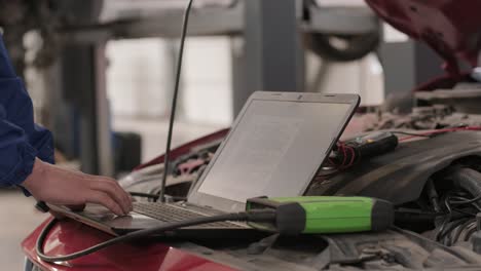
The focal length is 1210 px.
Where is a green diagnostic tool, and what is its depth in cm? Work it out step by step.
Pixel: (323, 215)
Edge pixels: (246, 209), (393, 215)
Size in the image = √((393 − 246)² + (215 − 209)²) = 147 px
Real size ≈ 19.0 cm
Distance from the camera = focal length × real size / size in the image = 1210 × 19.0 / 147 = 156.4 cm
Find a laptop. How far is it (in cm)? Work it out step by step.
Pixel: (247, 162)
Edge pixels: (111, 233), (358, 104)
Size in the image = √((358 − 111)² + (233 − 104)²) = 279 px
Real size ≈ 42.0 cm
Distance from the camera = focal length × real size / size in the image = 1210 × 42.0 / 279 = 182.2 cm
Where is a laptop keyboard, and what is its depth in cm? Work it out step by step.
Pixel: (176, 215)
Edge pixels: (134, 205), (244, 227)
Size in the image = √((244 − 134)² + (227 − 205)²) = 112 px
Real size ≈ 16.6 cm
Distance from the camera = focal length × real size / size in the image = 1210 × 16.6 / 112 = 179.3 cm
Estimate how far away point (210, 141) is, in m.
2.367
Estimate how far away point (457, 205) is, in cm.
173.1
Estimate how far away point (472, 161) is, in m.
1.794
